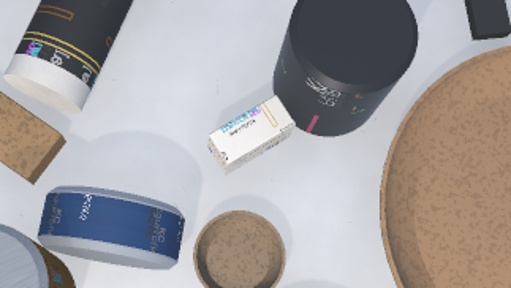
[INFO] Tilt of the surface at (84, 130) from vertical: 90 deg
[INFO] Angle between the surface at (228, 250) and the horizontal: 0 deg
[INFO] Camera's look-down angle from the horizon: 76 deg
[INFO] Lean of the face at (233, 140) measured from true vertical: 90 deg
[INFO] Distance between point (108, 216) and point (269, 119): 126 millimeters
